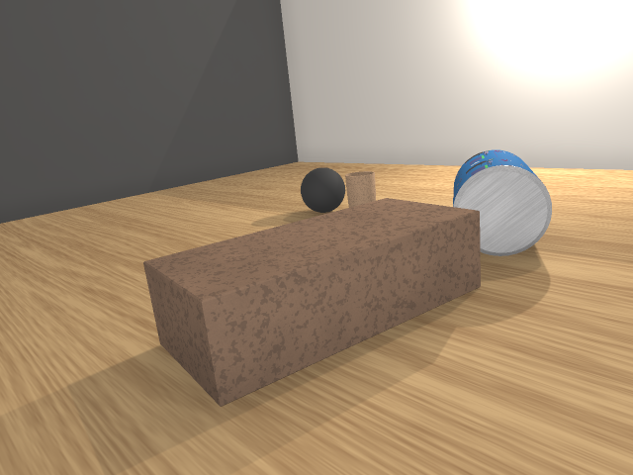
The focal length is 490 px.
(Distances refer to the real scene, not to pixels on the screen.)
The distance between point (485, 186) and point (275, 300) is 22 centimetres.
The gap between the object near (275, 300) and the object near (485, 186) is 4 centimetres.
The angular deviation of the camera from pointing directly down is 75°.
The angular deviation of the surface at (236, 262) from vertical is 90°.
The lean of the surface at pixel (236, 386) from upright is 0°.
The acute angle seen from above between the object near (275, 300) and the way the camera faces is 56°.
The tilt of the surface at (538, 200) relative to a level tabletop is 90°.
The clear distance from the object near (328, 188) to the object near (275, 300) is 20 centimetres.
